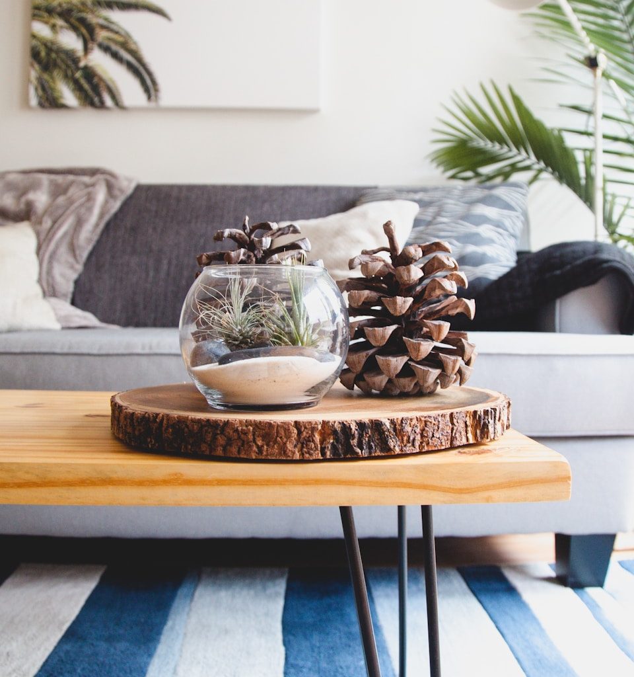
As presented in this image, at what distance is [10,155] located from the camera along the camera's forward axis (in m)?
2.35

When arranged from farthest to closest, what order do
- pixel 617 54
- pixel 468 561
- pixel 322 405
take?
pixel 617 54 → pixel 468 561 → pixel 322 405

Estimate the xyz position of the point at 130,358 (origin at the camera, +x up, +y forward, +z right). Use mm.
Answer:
(-36, 1188, -333)

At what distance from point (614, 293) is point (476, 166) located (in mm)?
896

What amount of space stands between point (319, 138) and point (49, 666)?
1.86m

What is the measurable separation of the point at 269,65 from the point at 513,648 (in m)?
1.94

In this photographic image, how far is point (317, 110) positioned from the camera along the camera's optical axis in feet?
7.58

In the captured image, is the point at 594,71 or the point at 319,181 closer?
the point at 594,71

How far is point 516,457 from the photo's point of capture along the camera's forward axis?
0.51m

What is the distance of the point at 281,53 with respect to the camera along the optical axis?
2252mm

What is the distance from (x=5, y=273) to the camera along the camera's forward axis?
1.61 m

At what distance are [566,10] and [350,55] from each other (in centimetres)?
78

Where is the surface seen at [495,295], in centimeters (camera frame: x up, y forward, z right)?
(10, 147, 39)

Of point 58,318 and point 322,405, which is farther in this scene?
point 58,318

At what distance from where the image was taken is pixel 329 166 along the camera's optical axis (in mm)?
2326

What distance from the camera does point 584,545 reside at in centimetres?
117

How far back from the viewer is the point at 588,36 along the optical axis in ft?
6.63

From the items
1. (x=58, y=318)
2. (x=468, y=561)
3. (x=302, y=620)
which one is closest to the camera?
(x=302, y=620)

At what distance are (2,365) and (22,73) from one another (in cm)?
156

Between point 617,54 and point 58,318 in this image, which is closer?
point 58,318

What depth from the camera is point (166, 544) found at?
4.56ft

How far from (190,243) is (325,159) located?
2.34 feet

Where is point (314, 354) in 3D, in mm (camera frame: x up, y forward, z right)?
(-14, 572, -3)
